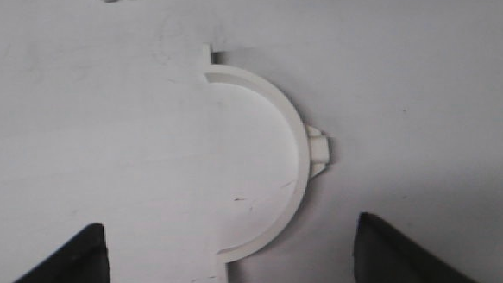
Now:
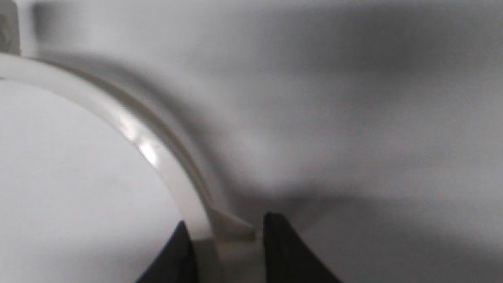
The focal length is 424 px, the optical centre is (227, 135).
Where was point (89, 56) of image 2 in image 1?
out of view
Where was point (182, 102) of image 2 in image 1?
out of view
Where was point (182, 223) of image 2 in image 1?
on the gripper
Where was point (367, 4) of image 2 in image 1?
out of view
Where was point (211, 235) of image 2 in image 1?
on the gripper
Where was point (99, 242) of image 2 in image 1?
out of view
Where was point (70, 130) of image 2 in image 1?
out of view
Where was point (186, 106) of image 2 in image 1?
out of view
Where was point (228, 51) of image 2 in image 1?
out of view
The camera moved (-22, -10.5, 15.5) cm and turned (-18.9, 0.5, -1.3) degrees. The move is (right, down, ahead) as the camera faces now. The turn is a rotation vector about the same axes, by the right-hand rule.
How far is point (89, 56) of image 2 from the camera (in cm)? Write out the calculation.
In image 1: out of view, so can't triangulate
Estimated depth ≈ 12.7 cm
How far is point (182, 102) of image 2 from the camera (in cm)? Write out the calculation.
In image 1: out of view, so can't triangulate
Estimated depth ≈ 12.8 cm
